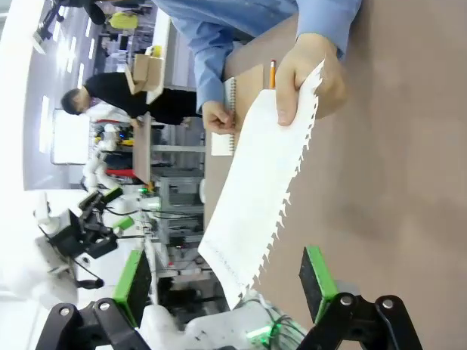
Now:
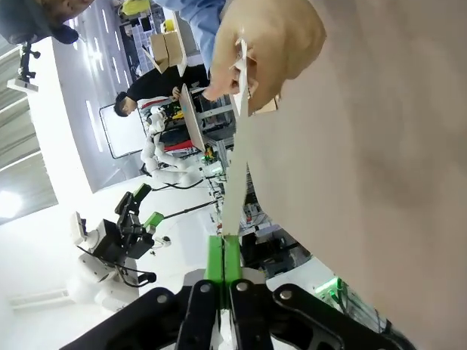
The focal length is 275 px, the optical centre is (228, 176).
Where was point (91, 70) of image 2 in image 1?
[59, 67]
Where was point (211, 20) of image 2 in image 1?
[217, 59]
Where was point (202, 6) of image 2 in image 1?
[213, 44]
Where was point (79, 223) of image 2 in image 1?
[46, 203]
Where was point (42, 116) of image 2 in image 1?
[1, 94]
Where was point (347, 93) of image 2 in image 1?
[341, 152]
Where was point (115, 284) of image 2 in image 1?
[59, 281]
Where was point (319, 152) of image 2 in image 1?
[296, 197]
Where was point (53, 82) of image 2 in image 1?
[22, 64]
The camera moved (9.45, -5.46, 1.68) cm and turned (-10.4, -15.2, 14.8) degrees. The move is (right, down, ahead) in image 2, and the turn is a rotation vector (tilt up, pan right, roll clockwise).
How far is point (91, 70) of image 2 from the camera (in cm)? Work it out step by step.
Same point in image 1: (59, 67)
Lens distortion: too large to triangulate
Depth: about 417.3 cm
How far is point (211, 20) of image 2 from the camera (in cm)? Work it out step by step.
Same point in image 1: (217, 59)
Lens distortion: too large to triangulate
Depth: about 64.4 cm
